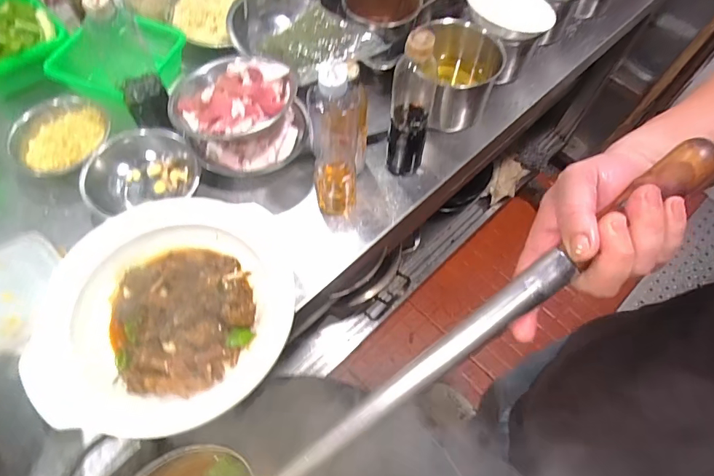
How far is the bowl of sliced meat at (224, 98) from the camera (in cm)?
64.4
